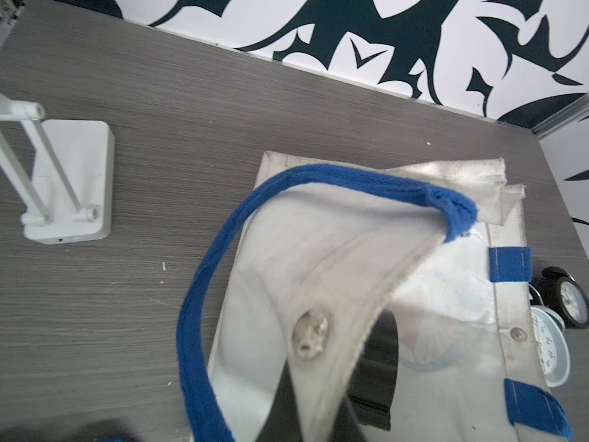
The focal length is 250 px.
camera-nearest of the spot at pixel (356, 96) and the spot at pixel (79, 279):
spot at pixel (79, 279)
line length the spot at pixel (165, 289) to the spot at pixel (459, 82) (millimeters):
705
distance between the spot at pixel (509, 375) and the spot at pixel (356, 96) (millimeters):
489
camera range to the spot at pixel (509, 375) (millimeters):
231
